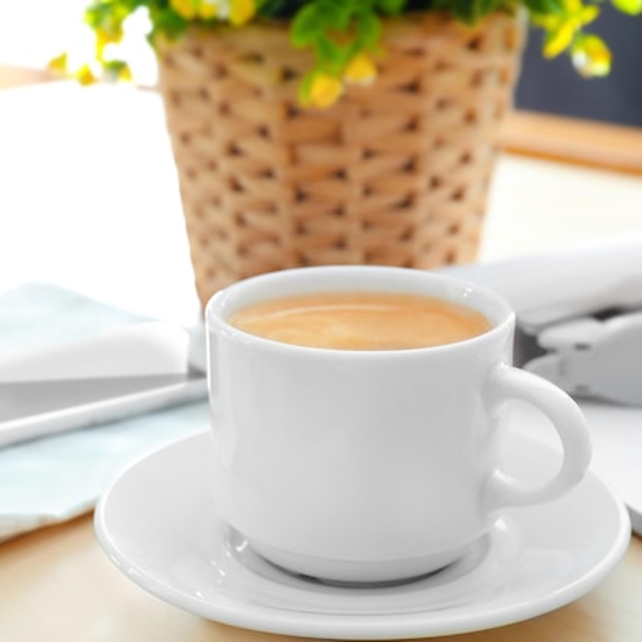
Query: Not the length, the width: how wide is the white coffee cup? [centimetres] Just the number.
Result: 8.8
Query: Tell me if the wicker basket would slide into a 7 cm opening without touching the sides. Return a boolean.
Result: false
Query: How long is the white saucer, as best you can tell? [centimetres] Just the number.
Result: 14.7
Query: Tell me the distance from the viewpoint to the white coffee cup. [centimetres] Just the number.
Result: 55.8
